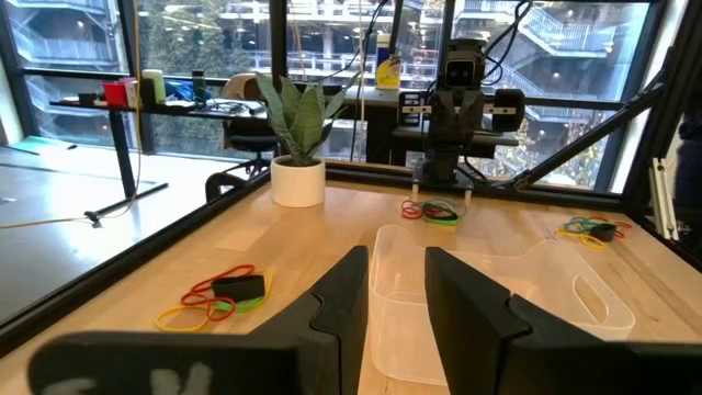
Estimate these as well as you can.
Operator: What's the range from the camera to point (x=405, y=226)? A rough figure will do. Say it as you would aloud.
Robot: Fifty-seven centimetres.
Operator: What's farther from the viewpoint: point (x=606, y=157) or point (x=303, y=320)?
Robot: Point (x=606, y=157).
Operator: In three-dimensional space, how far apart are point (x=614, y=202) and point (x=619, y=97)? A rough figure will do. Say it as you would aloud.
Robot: Two hundred sixty-one centimetres.
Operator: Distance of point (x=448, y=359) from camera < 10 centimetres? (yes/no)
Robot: Yes.
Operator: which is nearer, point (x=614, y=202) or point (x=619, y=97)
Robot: Point (x=614, y=202).
